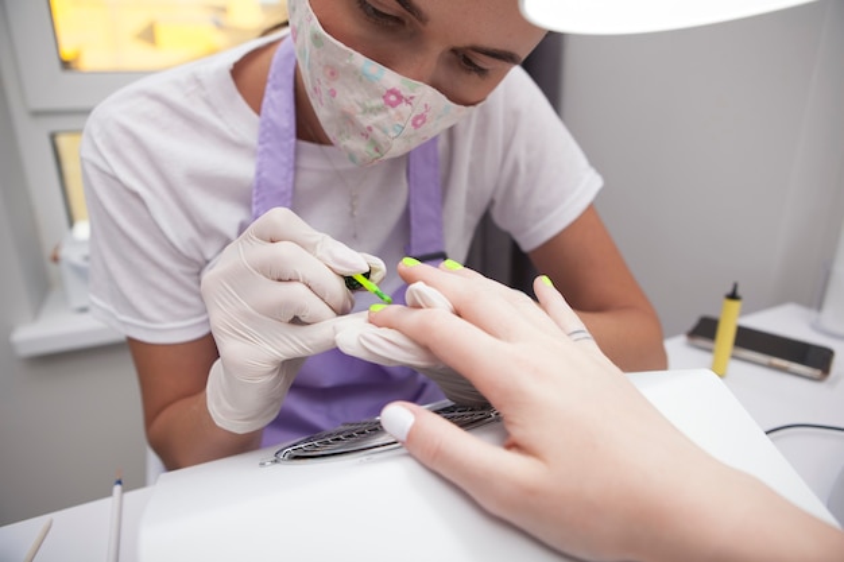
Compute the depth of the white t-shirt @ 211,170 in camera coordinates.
52.8cm
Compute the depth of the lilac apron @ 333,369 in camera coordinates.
56.7cm
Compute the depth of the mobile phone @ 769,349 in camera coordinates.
63.8cm
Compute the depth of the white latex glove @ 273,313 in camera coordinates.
40.8cm
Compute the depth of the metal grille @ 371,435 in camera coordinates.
38.2cm
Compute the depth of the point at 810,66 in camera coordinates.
67.1cm
